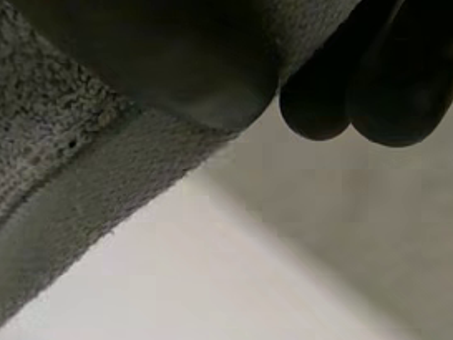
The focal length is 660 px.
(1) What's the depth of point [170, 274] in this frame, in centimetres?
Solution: That's 53.2 centimetres.
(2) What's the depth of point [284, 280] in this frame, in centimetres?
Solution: That's 61.9 centimetres.
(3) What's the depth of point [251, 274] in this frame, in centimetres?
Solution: That's 59.8 centimetres.
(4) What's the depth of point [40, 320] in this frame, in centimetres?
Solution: That's 41.2 centimetres.
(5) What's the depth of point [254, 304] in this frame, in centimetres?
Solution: That's 55.2 centimetres.
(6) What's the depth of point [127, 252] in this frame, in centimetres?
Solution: That's 53.1 centimetres.
